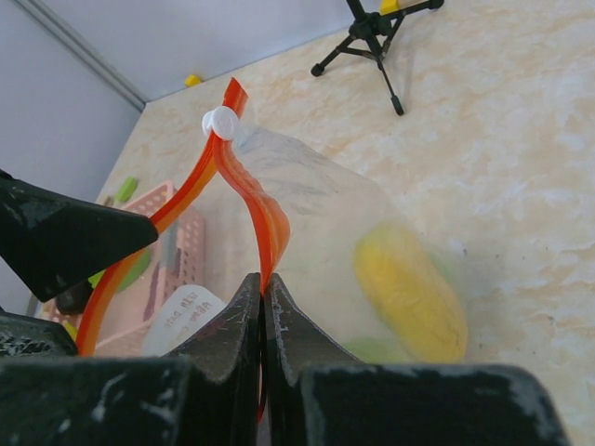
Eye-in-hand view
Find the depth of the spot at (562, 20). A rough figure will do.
43 centimeters

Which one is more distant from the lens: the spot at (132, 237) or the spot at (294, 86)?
the spot at (294, 86)

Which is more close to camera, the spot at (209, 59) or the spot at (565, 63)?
the spot at (565, 63)

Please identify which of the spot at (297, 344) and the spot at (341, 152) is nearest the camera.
the spot at (297, 344)

